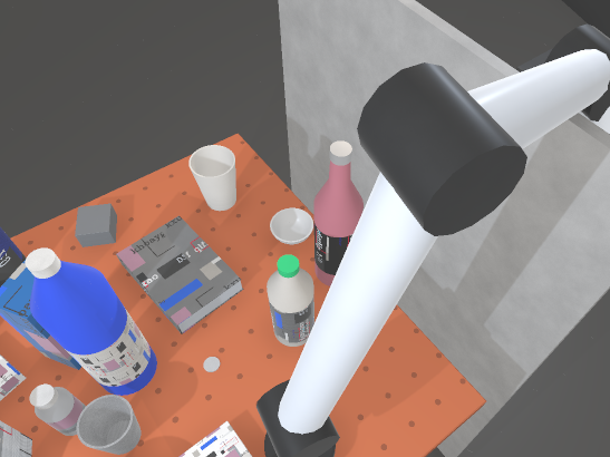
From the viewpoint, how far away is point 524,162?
314 mm

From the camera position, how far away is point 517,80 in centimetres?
40.2

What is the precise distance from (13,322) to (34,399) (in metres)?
0.112

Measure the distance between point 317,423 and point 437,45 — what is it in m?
0.513

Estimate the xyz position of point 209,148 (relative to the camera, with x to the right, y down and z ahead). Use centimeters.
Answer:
(-17.4, -14.6, 98.3)

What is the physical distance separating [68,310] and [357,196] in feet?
1.323

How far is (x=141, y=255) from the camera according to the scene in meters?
0.927

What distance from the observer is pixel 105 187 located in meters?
2.103

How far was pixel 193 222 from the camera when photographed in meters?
1.011

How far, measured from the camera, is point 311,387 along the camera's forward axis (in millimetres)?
528

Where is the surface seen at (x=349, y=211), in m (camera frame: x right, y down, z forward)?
(0.067, -0.025, 0.760)

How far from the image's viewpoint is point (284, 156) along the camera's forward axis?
7.180 ft

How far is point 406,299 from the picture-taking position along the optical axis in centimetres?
116.0

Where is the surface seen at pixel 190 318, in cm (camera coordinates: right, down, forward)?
(-18.5, 14.7, 86.1)

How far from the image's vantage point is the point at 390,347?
2.766 ft

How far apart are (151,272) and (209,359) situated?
0.604 ft
